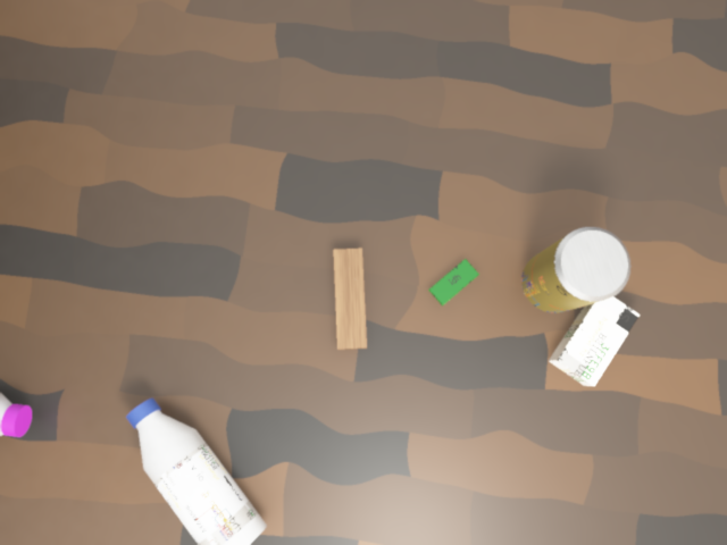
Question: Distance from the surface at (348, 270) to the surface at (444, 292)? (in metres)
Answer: ~0.10m

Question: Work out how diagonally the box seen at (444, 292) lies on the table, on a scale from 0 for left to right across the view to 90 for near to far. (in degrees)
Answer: ~40 degrees

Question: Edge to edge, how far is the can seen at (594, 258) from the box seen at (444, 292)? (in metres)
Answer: ~0.04m

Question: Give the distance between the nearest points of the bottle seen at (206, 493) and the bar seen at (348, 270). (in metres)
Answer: ~0.16m

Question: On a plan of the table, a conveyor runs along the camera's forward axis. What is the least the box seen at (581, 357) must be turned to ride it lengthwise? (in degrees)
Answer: ~34 degrees

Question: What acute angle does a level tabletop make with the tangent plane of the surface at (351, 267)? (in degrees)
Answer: ~0 degrees

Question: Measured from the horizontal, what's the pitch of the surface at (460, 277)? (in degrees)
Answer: ~0 degrees

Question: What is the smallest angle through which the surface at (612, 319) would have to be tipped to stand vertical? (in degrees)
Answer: ~90 degrees

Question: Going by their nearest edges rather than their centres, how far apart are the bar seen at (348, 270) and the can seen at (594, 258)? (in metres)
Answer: ~0.17m

